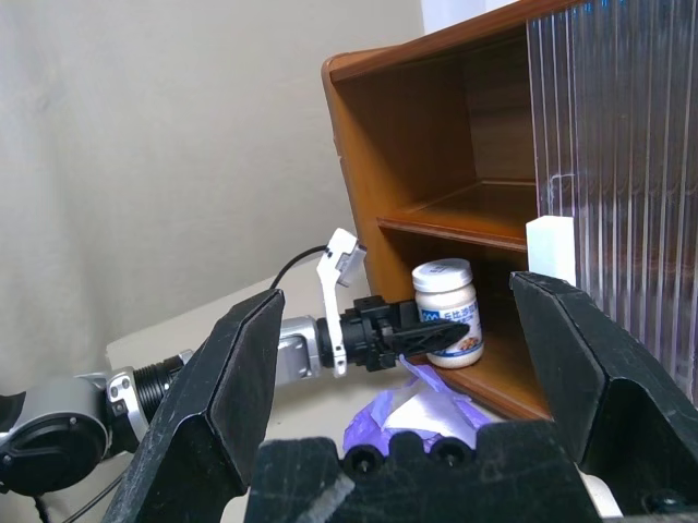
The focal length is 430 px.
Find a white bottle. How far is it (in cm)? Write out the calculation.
Location: (444, 288)
Endpoints: (421, 318), (477, 308)
Apparent size = sqrt((477 - 421)^2 + (318 - 308)^2) = 57 px
Physical size: about 5.3 cm
Distance = focal length * physical size / apparent size = 430 * 5.3 / 57 = 40.0 cm
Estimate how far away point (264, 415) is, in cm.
9.1
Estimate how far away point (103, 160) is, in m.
0.772
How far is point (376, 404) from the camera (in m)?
0.338
